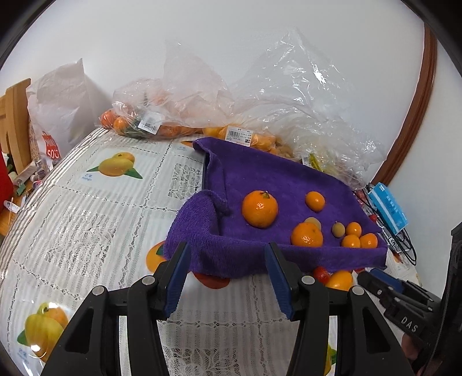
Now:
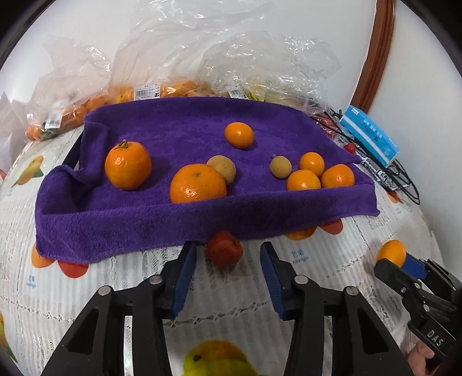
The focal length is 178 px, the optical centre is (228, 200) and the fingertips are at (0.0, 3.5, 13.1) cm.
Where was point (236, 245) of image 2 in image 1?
[328, 275]
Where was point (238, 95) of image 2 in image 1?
[307, 162]
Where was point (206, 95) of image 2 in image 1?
[290, 158]
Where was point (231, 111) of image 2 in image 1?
[304, 176]
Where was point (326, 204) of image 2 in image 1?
[361, 257]
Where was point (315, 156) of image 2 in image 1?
[357, 225]
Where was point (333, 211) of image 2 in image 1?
[363, 262]
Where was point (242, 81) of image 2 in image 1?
[314, 153]
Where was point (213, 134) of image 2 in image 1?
[295, 195]
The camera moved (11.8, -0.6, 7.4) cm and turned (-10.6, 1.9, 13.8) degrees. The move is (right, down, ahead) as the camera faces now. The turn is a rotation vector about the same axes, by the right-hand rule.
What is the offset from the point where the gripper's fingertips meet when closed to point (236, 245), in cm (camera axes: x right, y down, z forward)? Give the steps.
Same point in image 1: (328, 275)
Lens distortion: too large to triangulate
Estimated depth ≈ 11.2 cm
Right of the camera = (x - centre x) · depth / focal length = (236 - 228) · 11.2 / 178 = 0.5 cm
Down from the camera = (y - centre y) · depth / focal length = (245 - 200) · 11.2 / 178 = 2.8 cm
Offset = (right, down, depth) - fingertips = (0.5, 2.8, 11.2) - (0.0, 3.5, 13.1) = (0.5, -0.7, -1.9) cm
If I closed now, would that point be between the fingertips? maybe
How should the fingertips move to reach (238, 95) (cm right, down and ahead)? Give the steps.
Same point in image 1: (307, 162)
Lens distortion: too large to triangulate
Estimated depth ≈ 27.6 cm
Right of the camera ≈ 1.9 cm
Down from the camera ≈ -18.7 cm
Offset = (right, down, depth) - fingertips = (1.9, -18.7, 27.6) - (0.0, 3.5, 13.1) = (1.9, -22.2, 14.5) cm
If I closed now, would that point be between the fingertips? no
